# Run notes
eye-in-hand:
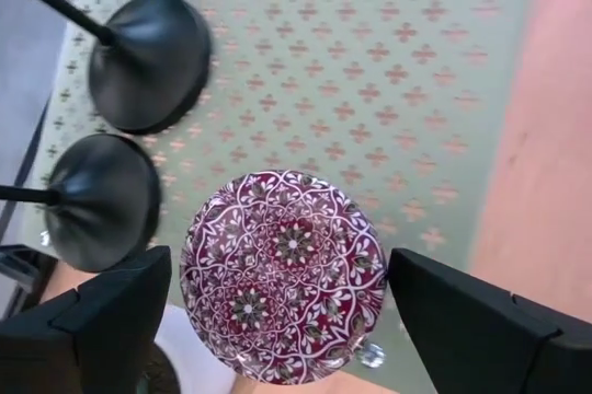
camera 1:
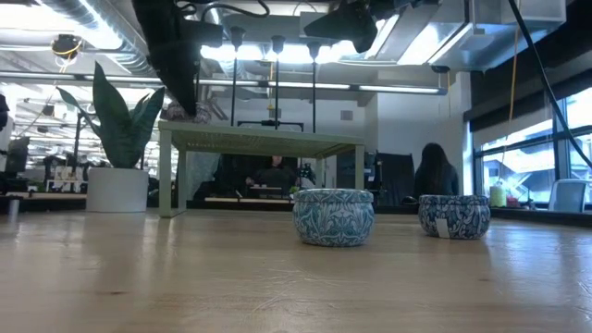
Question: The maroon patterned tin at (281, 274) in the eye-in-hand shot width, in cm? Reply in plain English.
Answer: 6.2 cm

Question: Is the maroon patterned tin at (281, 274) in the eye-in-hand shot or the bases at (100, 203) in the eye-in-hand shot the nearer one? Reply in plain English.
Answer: The maroon patterned tin is closer.

